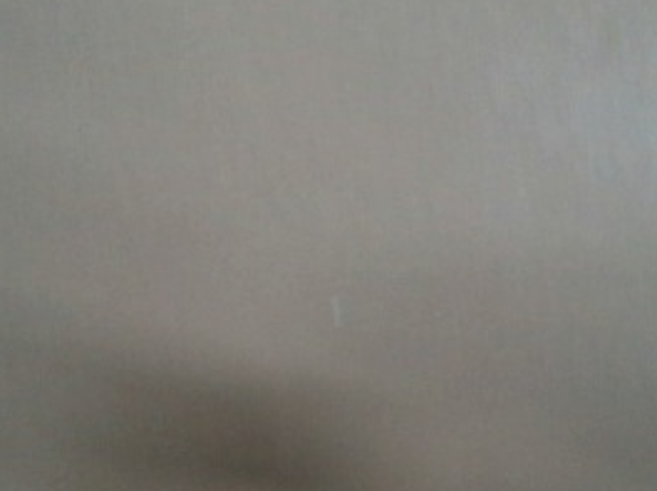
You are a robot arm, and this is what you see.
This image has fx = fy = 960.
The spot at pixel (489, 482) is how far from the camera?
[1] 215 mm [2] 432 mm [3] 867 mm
1
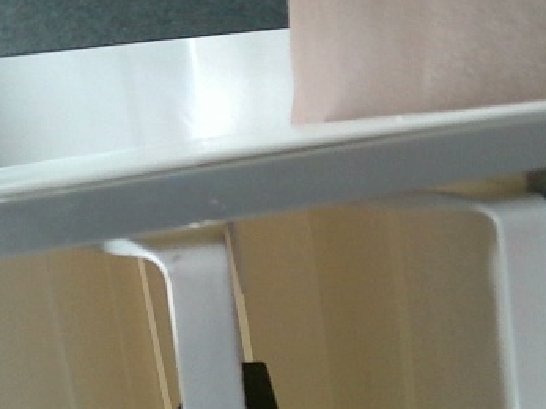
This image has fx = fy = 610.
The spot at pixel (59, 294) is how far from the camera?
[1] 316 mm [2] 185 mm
2
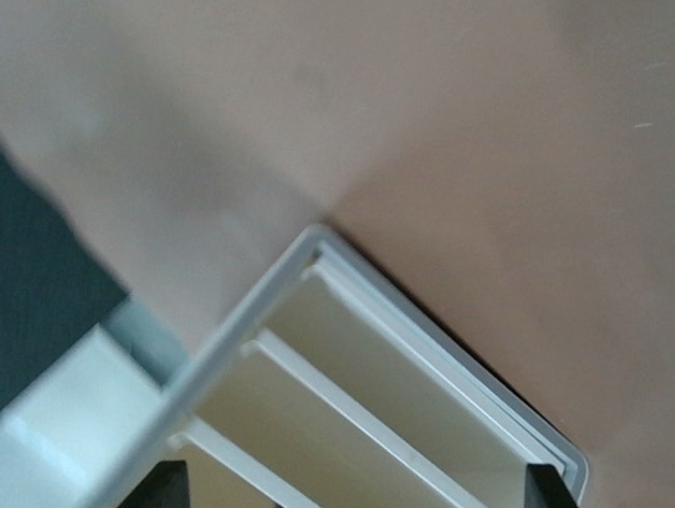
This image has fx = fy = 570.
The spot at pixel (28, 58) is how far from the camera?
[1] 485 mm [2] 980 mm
1
